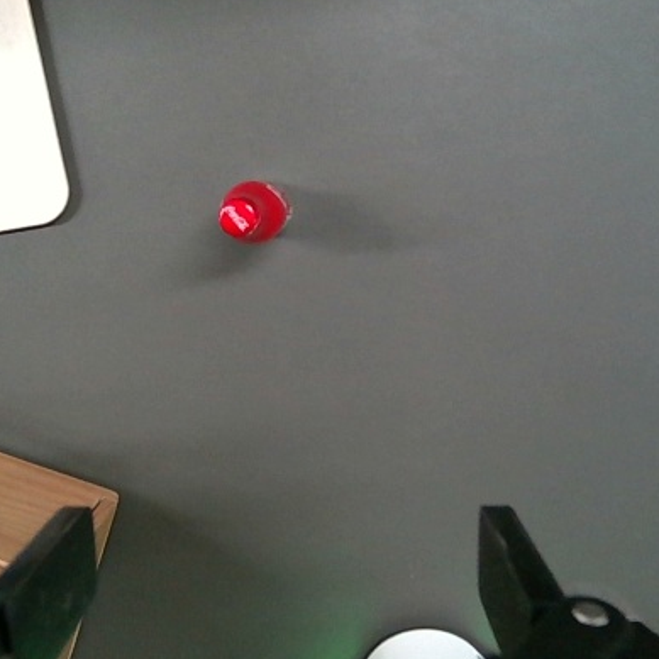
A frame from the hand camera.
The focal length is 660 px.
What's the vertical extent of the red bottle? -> About 124 millimeters
